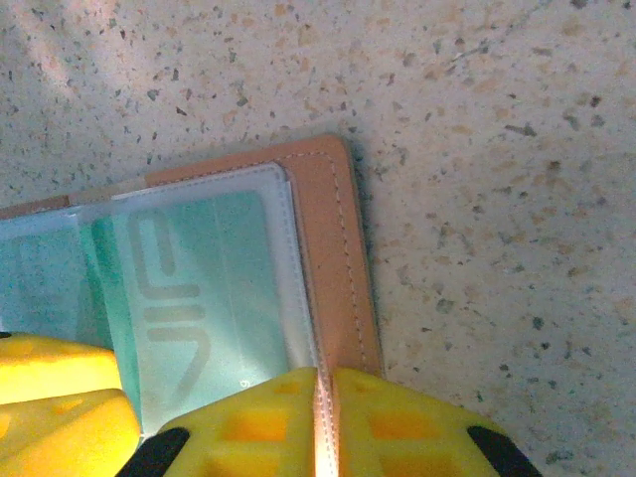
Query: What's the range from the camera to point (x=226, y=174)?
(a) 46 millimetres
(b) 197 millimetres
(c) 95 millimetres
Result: c
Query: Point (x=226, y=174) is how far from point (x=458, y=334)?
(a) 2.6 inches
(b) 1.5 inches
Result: a
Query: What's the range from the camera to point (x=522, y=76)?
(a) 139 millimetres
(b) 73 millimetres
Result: b
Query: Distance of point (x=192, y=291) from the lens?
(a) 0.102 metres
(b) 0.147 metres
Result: a
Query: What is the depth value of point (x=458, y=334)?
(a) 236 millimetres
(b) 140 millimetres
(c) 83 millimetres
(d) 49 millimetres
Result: c
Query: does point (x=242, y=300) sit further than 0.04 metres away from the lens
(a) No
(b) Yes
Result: b
